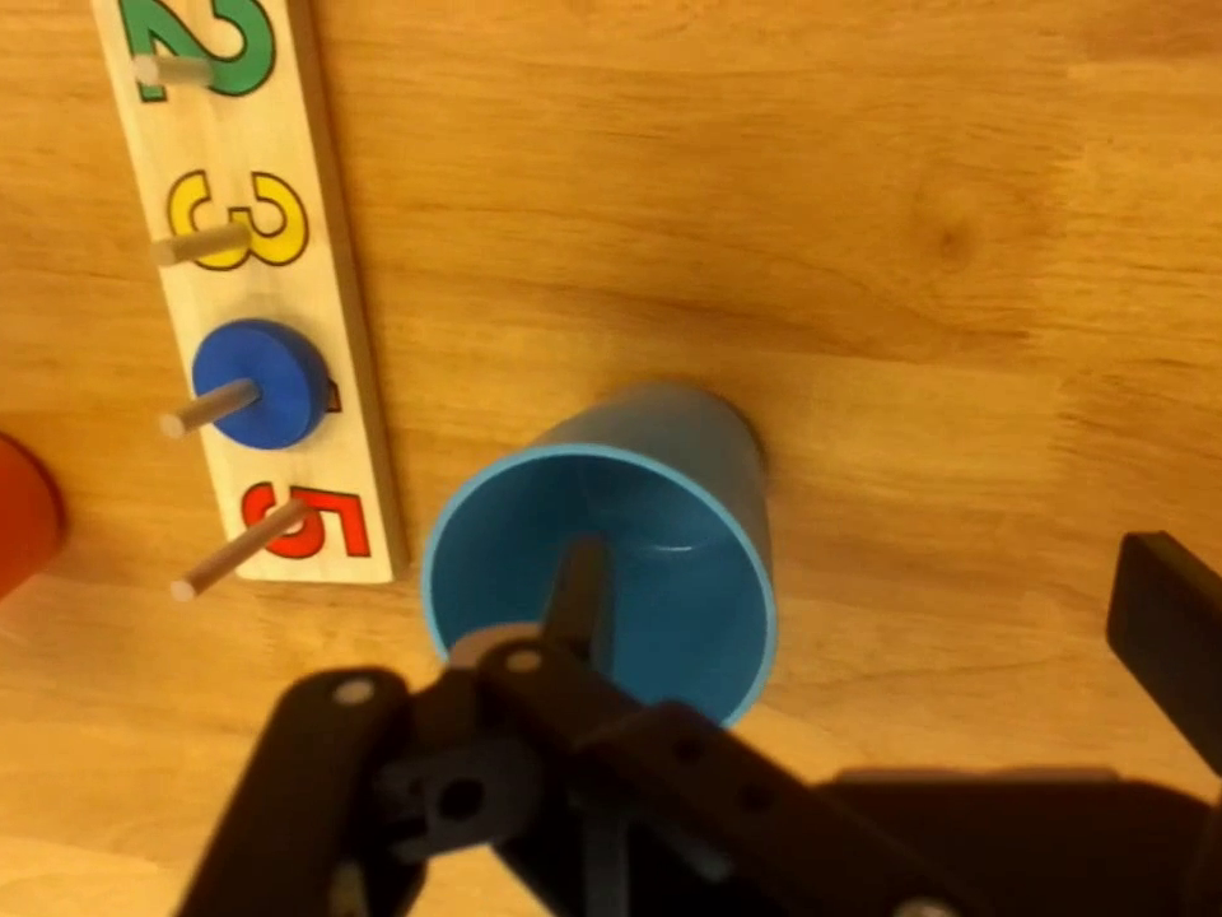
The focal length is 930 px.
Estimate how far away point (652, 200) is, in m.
0.246
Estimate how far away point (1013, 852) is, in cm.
8.5
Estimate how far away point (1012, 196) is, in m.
0.230
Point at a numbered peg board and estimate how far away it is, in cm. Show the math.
Pixel: (269, 292)
Edges: (167, 305), (355, 271)
Span in pixels = sqrt((355 - 167)^2 + (305 - 271)^2) = 191 px
Physical span ≈ 5.7 cm
Distance from the camera = focal length * physical span / span in pixels = 930 * 5.7 / 191 = 27.8 cm
